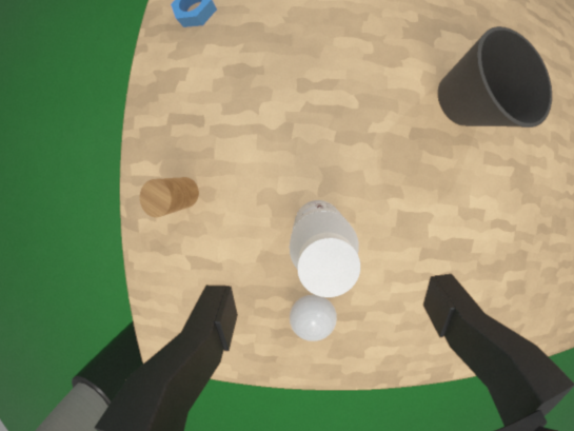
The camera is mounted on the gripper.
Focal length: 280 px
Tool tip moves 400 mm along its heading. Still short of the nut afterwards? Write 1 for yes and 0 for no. 0
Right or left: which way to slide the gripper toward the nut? Left.
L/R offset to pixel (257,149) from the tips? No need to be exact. Left: 52 mm.
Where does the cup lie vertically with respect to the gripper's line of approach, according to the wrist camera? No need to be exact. Up: 120 mm.
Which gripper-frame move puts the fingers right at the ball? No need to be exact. Left: 5 mm; down: 84 mm; forward: 74 mm.
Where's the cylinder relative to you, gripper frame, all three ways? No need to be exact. Left: 112 mm; up: 20 mm; forward: 86 mm.
